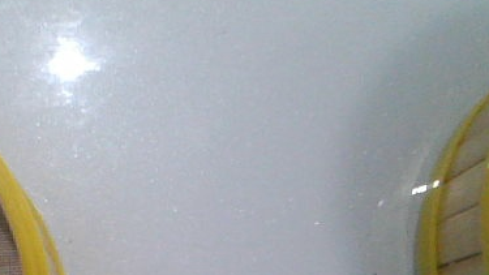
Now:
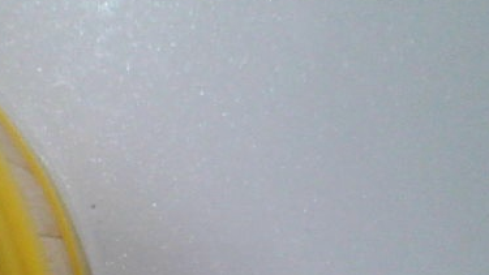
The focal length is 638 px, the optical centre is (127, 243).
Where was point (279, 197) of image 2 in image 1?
[184, 233]
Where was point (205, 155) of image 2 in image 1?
[138, 207]
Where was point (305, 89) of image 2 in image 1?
[198, 168]
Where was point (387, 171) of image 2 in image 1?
[248, 217]
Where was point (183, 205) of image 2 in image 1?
[124, 237]
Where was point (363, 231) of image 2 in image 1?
[234, 253]
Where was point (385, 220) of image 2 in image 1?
[247, 247]
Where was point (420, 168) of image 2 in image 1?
[267, 216]
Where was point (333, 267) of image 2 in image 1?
out of view
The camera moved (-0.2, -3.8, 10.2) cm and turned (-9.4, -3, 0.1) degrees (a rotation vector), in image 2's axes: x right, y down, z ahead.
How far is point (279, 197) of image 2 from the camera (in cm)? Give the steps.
Match in image 1: (184, 233)
Lens distortion: small
Without the rotation = (184, 233) rotated by (9.4, 3, -0.1) degrees = (219, 127)
Shift in y = 127 - 197 = -70 px
Pixels from centre = 127 - 243 = -116 px
Depth = (focal length * move down - pixels from centre * move ahead) / shift = (638 * (-3.8) - (-116) * 10.2) / (-70) = (-2424.4 - (-1183.2)) / (-70) = -1241.2 / (-70) = 17.7 cm
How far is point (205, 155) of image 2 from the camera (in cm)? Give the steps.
Match in image 1: (138, 207)
Lens distortion: small
Without the rotation = (138, 207) rotated by (9.4, 3, -0.1) degrees = (172, 100)
Shift in y = 100 - 155 = -55 px
Pixels from centre = 100 - 243 = -143 px
Depth = (focal length * move down - pixels from centre * move ahead) / shift = (638 * (-3.8) - (-143) * 10.2) / (-55) = (-2424.4 - (-1458.6)) / (-55) = -965.8 / (-55) = 17.6 cm
